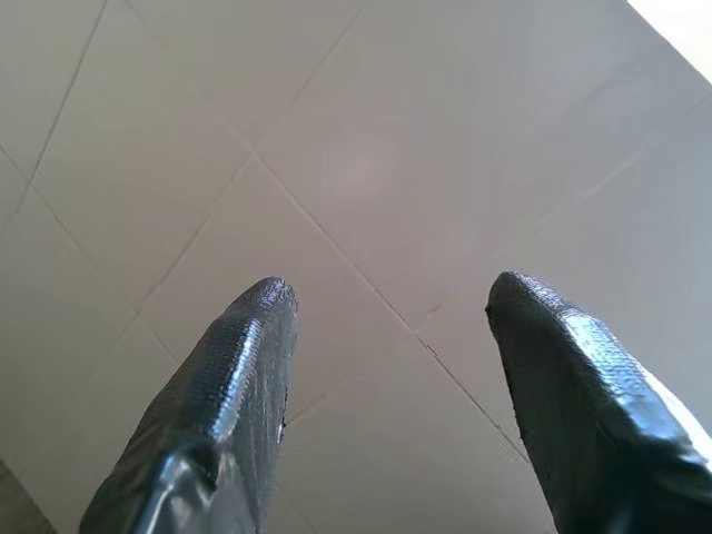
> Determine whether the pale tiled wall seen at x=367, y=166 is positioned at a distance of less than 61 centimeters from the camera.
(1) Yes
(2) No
(1) Yes
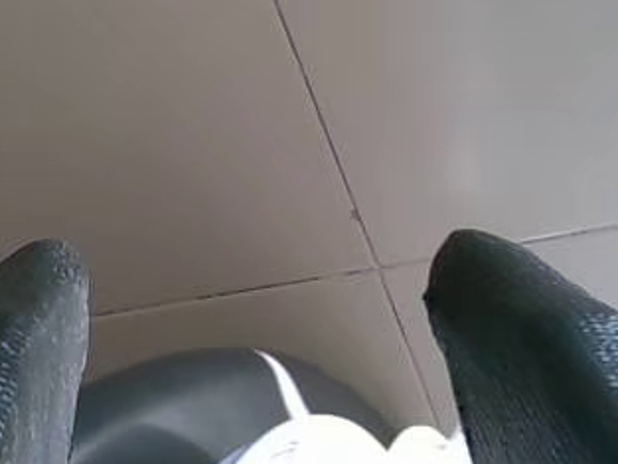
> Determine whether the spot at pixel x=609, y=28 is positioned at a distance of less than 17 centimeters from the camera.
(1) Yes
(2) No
(2) No
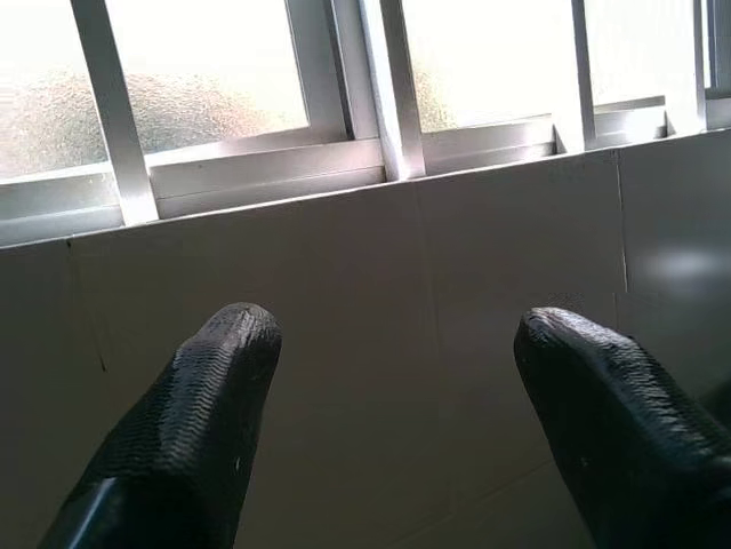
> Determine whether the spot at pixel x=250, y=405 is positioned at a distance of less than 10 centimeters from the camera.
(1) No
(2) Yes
(2) Yes
